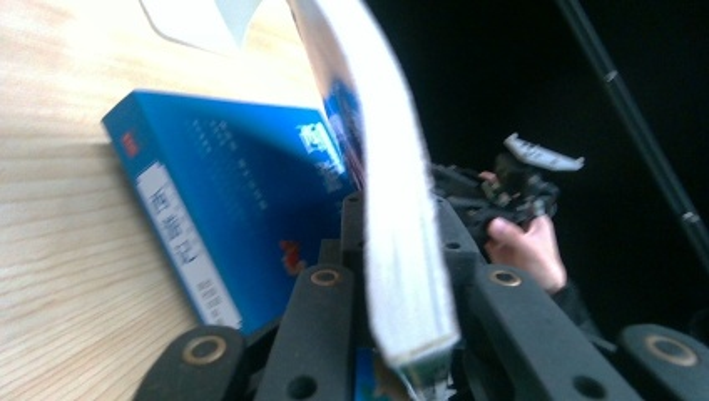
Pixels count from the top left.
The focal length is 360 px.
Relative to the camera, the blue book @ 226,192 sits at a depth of 18.5 cm.
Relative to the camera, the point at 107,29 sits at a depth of 22.6 cm.
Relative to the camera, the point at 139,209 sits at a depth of 19.2 cm.
